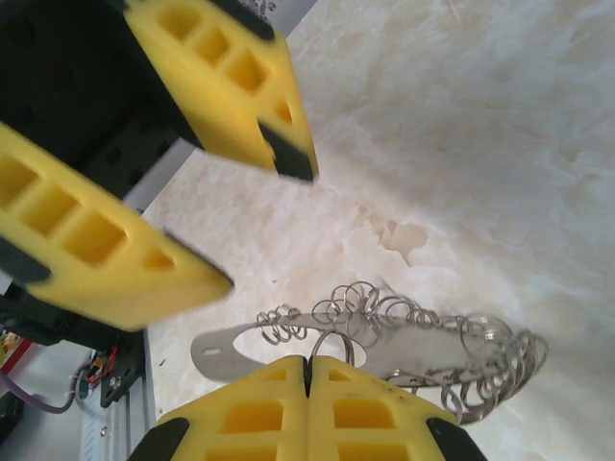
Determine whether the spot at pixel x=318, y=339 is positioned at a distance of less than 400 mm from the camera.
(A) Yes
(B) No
A
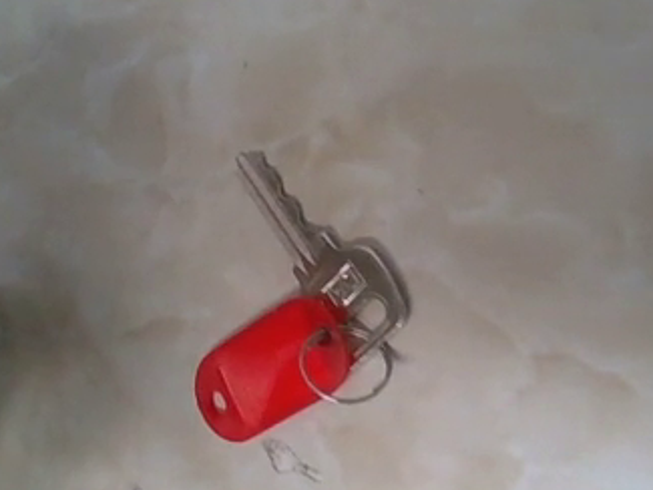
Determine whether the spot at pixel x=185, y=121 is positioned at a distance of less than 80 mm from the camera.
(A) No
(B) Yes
A
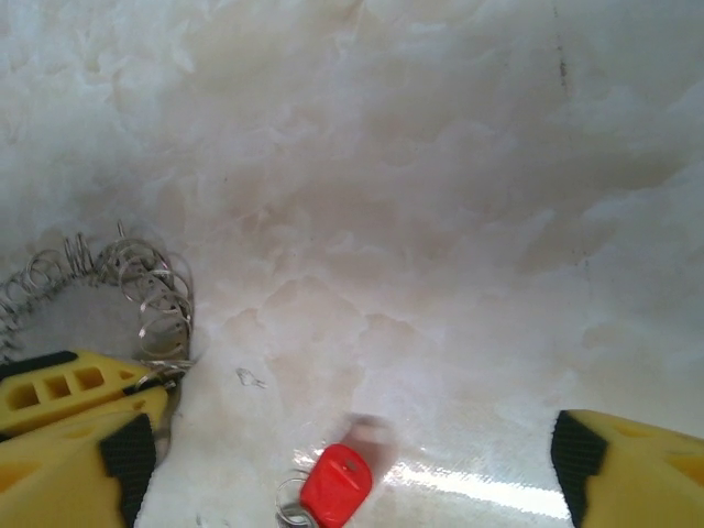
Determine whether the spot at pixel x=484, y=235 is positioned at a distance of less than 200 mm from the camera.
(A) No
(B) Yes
B
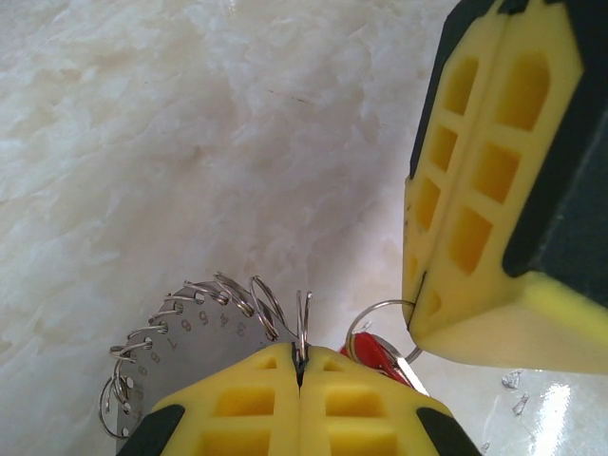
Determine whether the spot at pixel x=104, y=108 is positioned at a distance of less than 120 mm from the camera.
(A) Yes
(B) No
B
